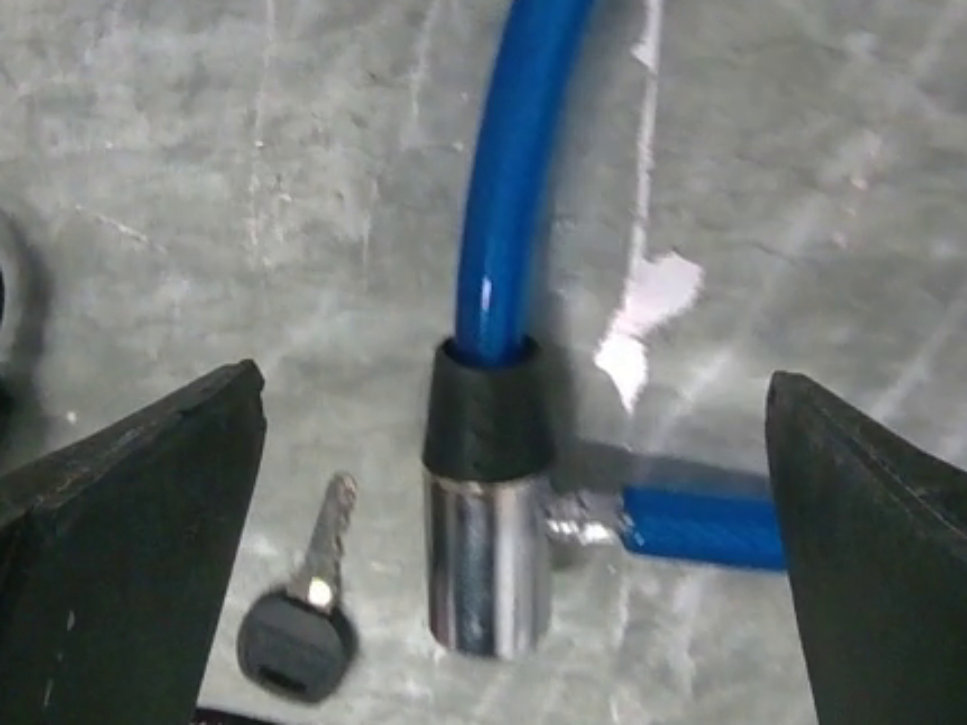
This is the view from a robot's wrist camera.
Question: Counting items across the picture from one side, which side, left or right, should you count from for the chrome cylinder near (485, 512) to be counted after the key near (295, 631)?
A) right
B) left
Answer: B) left

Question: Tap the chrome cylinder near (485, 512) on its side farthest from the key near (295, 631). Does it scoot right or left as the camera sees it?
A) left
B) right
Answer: A) left

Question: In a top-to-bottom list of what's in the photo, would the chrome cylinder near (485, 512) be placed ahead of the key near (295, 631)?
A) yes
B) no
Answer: A) yes

